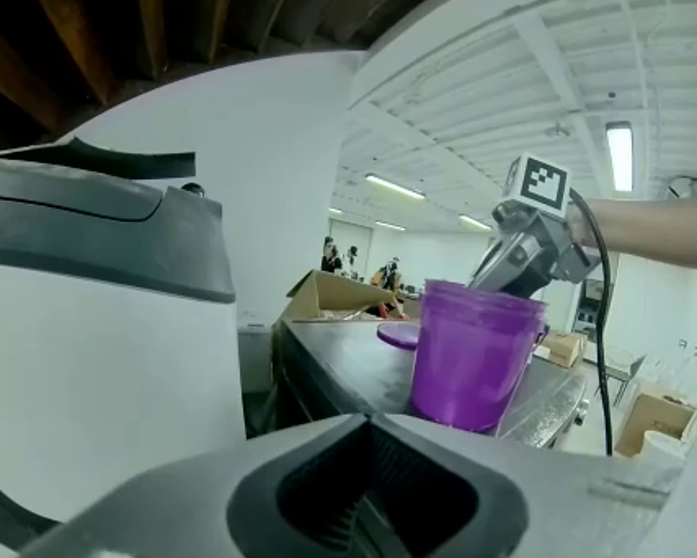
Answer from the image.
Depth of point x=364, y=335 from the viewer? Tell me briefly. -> Depth: 57.9 centimeters.
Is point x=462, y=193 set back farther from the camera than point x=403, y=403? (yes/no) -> yes
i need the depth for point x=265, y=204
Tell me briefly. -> 137.2 centimeters.
